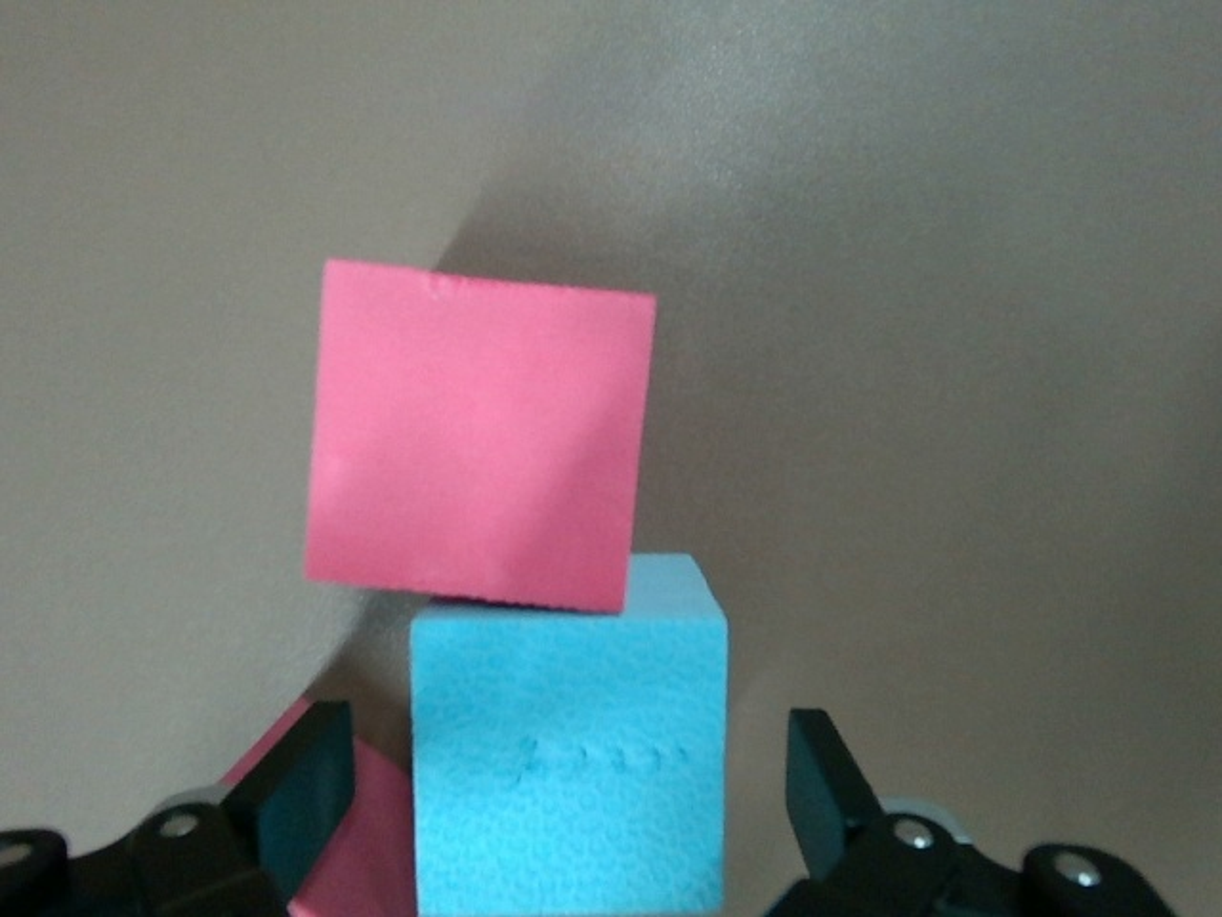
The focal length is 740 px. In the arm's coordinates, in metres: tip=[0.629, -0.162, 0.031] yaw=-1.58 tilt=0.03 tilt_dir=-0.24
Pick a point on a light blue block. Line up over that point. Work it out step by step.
Light blue block: pixel (569, 730)
Spot straight below the gripper: (570, 746)
Gap right in the image ≈ 0.002 m
Gap up in the image ≈ 0.014 m
Image right, in the arm's axes = (cos(yaw), sin(yaw)) = (cos(-1.58), sin(-1.58)) = (-0.009, -1.000)
Image up, in the arm's axes = (-sin(yaw), cos(yaw)) = (1.000, -0.009)
Move = gap right × image right + gap up × image up = 0.002 × (-0.009, -1.000) + 0.014 × (1.000, -0.009) = (0.014, -0.002) m
New position = tip + move = (0.629, -0.162) + (0.014, -0.002) = (0.643, -0.164) m
Distance to move = √(0.014² + (-0.002)²) = 0.014 m
Lined up before the move (within 0.02 m)? 0.014 < 0.02, so yes
